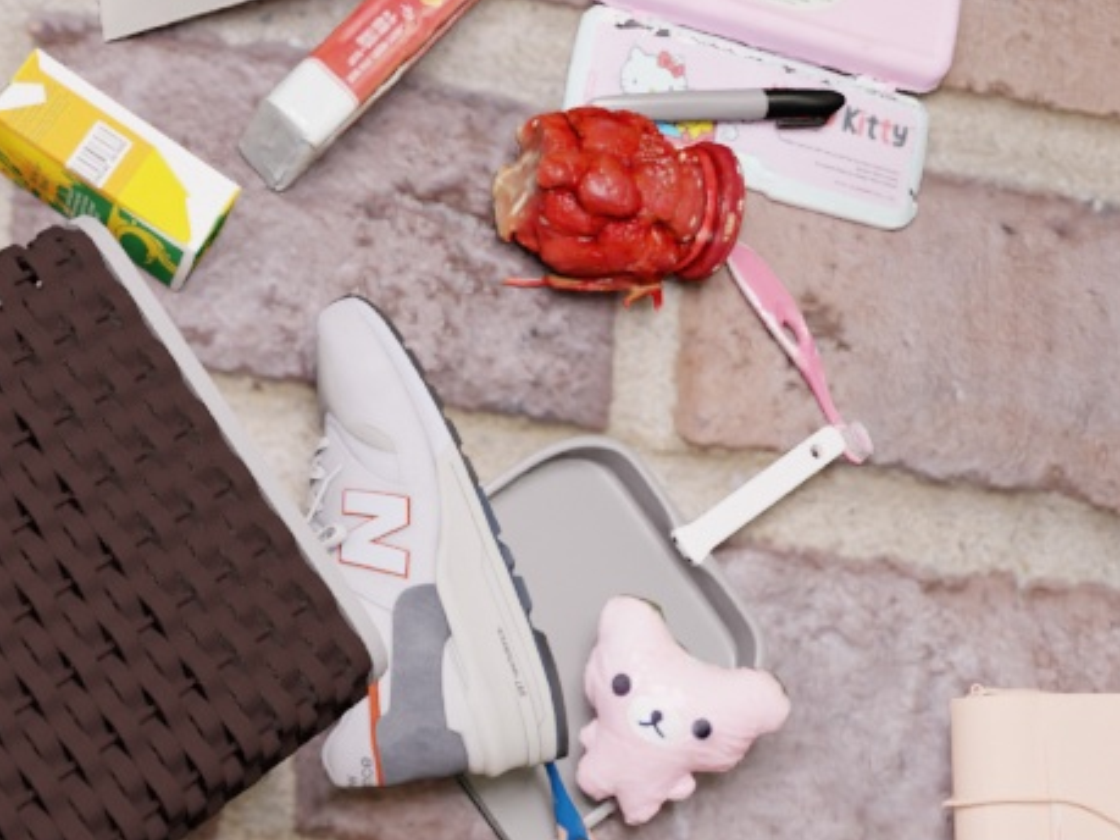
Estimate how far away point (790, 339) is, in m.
1.144
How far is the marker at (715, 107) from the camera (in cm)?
114.8
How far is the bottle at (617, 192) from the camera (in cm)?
111.0
